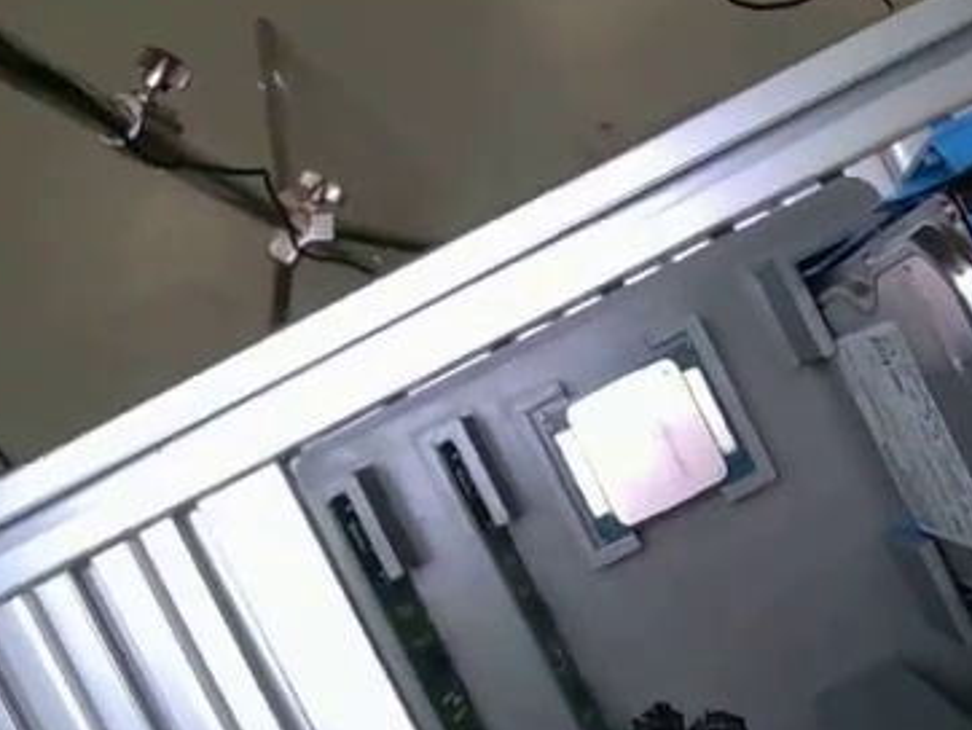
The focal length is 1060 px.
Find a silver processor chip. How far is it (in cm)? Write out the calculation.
Pixel: (645, 441)
Opposite edges: (573, 480), (717, 408)
Span in pixels = √((717 - 573)² + (480 - 408)²) = 161 px
True span ≈ 4.9 cm
Depth = focal length × true span / span in pixels = 1060 × 4.9 / 161 = 32.3 cm
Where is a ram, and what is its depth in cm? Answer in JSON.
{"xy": [538, 610], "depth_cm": 33.4}
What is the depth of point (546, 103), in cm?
117.1
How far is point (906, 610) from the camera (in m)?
0.34
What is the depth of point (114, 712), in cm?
34.6
